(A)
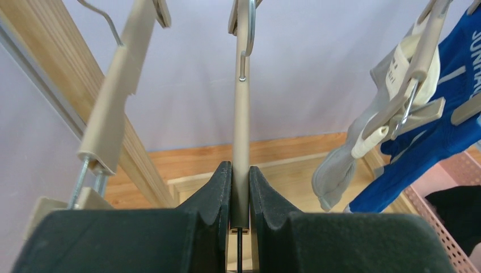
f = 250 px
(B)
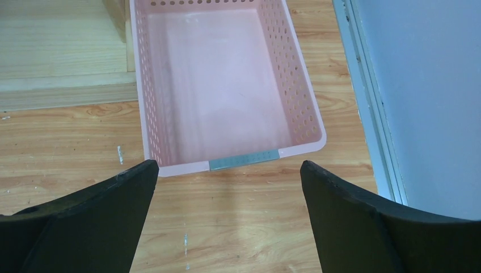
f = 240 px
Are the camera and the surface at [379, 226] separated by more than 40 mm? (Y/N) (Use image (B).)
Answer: Y.
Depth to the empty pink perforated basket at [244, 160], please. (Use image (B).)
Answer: Approx. 268 mm.
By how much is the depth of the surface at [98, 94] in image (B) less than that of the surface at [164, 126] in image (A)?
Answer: 337 mm.
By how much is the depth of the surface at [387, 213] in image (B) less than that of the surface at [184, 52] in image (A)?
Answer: 432 mm.
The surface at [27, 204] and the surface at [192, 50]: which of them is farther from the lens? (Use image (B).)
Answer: The surface at [192, 50].
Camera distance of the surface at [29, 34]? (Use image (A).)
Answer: Approx. 142 mm.
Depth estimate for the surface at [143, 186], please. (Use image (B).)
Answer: Approx. 129 mm.
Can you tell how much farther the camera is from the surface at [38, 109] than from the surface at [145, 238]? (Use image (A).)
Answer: Approx. 444 mm.
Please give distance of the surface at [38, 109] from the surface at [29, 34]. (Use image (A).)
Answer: Approx. 436 mm.
